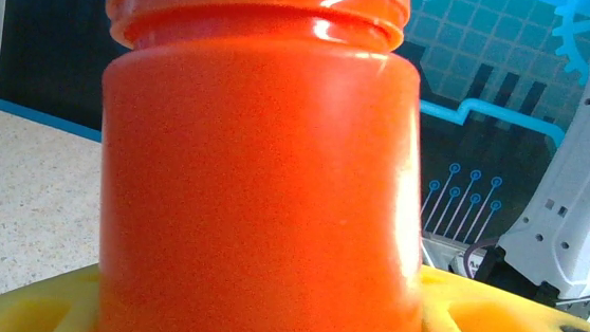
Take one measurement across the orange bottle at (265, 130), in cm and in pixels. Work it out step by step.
Real span ≈ 4.6 cm
Endpoints: (104, 130), (418, 130)
Span in pixels = 418 − 104 = 314 px
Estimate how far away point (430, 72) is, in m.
0.634
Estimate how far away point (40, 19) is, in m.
0.670
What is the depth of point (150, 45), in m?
0.058
